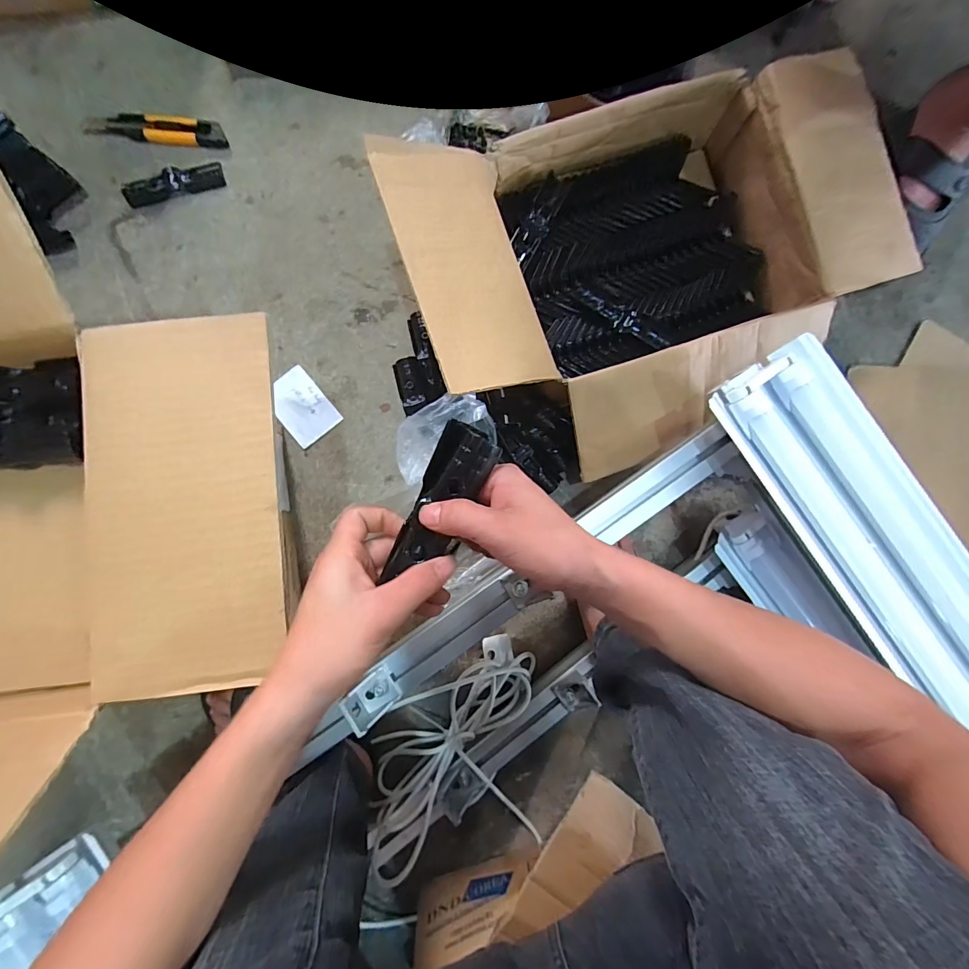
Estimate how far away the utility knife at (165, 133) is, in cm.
58.5
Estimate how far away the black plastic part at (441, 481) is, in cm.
29.6
